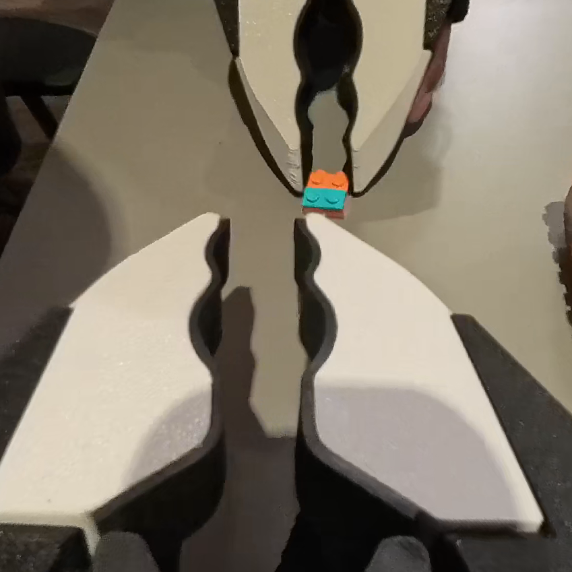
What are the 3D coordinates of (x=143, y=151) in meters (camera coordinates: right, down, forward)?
(-0.066, -0.063, 0.245)

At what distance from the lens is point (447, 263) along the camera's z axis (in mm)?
195

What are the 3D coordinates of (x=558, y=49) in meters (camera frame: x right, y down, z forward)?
(0.120, -0.105, 0.240)

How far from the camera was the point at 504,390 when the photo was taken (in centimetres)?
8.4

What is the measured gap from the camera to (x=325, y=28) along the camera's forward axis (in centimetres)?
26.6

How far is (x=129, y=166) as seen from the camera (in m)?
0.242

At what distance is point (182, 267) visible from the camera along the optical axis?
0.345 ft

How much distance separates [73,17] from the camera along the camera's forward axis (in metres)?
1.220

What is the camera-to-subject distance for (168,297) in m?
0.097

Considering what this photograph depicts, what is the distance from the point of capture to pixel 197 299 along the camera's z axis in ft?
0.319

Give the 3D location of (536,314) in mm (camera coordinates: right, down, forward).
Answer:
(81, 9, 182)

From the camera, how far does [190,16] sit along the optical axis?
29.6 cm
